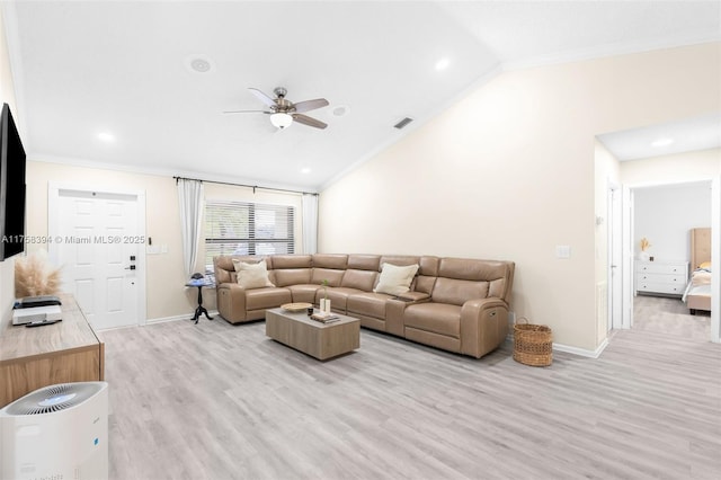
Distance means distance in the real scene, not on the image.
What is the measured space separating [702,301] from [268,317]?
6393 millimetres

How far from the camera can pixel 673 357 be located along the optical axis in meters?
3.33

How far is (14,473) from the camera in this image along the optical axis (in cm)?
125

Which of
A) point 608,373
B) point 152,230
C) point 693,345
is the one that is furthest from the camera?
point 152,230

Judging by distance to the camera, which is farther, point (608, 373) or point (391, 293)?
point (391, 293)

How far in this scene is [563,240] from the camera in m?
3.54

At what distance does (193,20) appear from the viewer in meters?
2.64

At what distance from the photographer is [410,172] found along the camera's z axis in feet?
16.6

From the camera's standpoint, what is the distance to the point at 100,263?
452cm

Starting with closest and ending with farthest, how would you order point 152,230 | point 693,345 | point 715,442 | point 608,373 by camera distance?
point 715,442 → point 608,373 → point 693,345 → point 152,230

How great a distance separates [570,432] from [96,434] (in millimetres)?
2620

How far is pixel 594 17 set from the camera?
2861 mm

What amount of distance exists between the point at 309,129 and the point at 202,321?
3267 mm

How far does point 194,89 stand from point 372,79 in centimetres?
189

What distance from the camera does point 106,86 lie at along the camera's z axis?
3.13 m

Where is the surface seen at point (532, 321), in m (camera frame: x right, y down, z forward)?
(1.98, 0.94, 3.77)

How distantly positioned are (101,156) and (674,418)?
6.45m

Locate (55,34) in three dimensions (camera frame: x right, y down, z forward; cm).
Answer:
(-238, -160, 255)

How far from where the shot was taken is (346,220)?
6254 millimetres

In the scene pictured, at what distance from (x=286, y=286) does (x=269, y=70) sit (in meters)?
3.45

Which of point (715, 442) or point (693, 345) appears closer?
point (715, 442)

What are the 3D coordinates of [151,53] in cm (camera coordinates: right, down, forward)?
(-183, -163, 287)

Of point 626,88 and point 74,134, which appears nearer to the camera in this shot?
point 626,88
